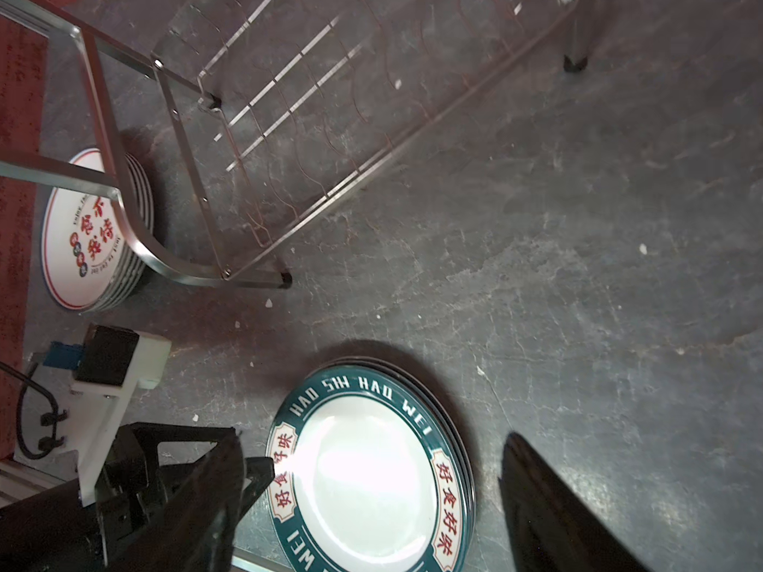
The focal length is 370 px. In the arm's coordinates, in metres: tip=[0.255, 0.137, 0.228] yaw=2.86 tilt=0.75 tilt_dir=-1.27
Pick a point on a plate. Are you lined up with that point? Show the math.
Plate: pixel (371, 506)
Going straight down, the gripper lands at: (494, 362)
Offset right in the picture ≈ -0.104 m
Offset up in the picture ≈ -0.119 m
Picture right, in the arm's axes = (cos(yaw), sin(yaw)) = (cos(2.86), sin(2.86)) = (-0.961, 0.278)
Picture up, in the arm's axes = (-sin(yaw), cos(yaw)) = (-0.278, -0.961)
Move = offset right · picture right + offset up · picture up = -0.104 · (-0.961, 0.278) + (-0.119) · (-0.278, -0.961) = (0.133, 0.085) m
Target = tip + move = (0.255, 0.137) + (0.133, 0.085) = (0.388, 0.222) m
Length of the move = √(0.133² + 0.085²) = 0.158 m
Lined up (within 0.02 m)? 0.158 ≥ 0.02, so no
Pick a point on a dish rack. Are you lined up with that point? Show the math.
Dish rack: pixel (335, 37)
Going straight down, the gripper lands at: (494, 362)
Offset right in the picture ≈ -0.144 m
Offset up in the picture ≈ 0.296 m
Picture right, in the arm's axes = (cos(yaw), sin(yaw)) = (cos(2.86), sin(2.86)) = (-0.961, 0.278)
Picture up, in the arm's axes = (-sin(yaw), cos(yaw)) = (-0.278, -0.961)
Move = offset right · picture right + offset up · picture up = -0.144 · (-0.961, 0.278) + 0.296 · (-0.278, -0.961) = (0.056, -0.324) m
Target = tip + move = (0.255, 0.137) + (0.056, -0.324) = (0.311, -0.187) m
Length of the move = √(0.056² + (-0.324)²) = 0.329 m
Lined up (within 0.02 m)? 0.329 ≥ 0.02, so no
